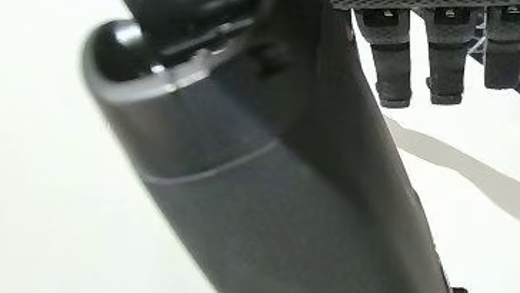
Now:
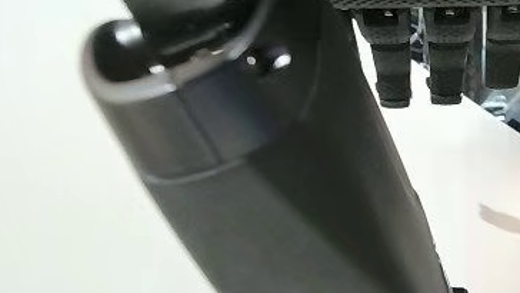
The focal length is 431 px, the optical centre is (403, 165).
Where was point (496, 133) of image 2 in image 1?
out of view
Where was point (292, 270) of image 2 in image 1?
on the gripper
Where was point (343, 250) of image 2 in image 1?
on the gripper
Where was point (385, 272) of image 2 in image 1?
on the gripper
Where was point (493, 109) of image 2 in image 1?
out of view
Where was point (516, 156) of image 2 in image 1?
out of view
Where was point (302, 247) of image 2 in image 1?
on the gripper
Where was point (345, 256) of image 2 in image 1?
on the gripper
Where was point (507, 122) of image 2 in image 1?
out of view
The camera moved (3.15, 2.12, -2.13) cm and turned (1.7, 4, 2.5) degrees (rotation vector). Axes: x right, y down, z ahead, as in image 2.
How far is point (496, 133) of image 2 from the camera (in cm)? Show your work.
Match in image 1: out of view, so can't triangulate
Depth by eye ≈ 55.2 cm
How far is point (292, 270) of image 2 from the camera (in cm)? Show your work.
Match in image 1: it moves with the camera, so can't triangulate
Depth by eye ≈ 6.2 cm
